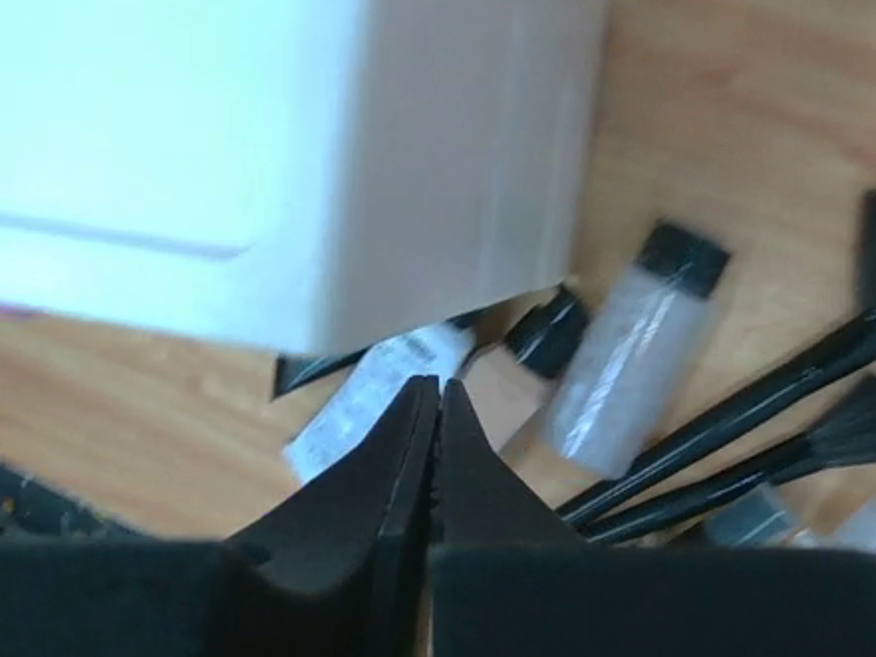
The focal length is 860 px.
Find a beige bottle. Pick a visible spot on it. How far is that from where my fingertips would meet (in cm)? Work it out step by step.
Where the fingertips would meet: pixel (434, 398), depth ~ 14.9 cm
Beige bottle: pixel (515, 370), depth ~ 30.7 cm
Ahead = object depth - fingertip depth = 30.7 - 14.9 = 15.8 cm
Right of the fingertips ~ 2.3 cm
Down from the fingertips ~ 1.1 cm
Straight-line distance = sqrt(ahead**2 + right**2 + down**2) = sqrt(15.8**2 + 2.3**2 + 1.1**2) = 16.0 cm
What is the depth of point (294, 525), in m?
0.082
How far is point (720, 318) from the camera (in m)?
0.317
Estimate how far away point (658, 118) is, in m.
0.319
